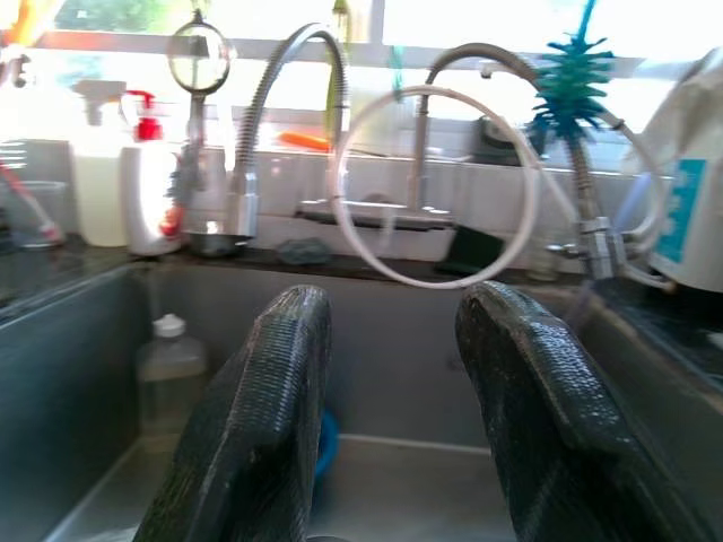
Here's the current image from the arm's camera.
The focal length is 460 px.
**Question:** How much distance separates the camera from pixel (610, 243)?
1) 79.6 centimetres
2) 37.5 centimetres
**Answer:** 2)

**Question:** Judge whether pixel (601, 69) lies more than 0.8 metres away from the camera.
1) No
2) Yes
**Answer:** 1)

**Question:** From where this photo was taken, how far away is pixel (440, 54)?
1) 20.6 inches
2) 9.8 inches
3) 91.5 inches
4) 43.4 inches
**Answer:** 1)

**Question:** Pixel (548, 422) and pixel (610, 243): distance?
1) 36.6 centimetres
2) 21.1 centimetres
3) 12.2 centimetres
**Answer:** 1)

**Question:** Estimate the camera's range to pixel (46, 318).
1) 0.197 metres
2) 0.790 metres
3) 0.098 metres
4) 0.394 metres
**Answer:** 4)

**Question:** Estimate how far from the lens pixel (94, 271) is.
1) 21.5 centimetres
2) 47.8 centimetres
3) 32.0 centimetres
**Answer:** 2)

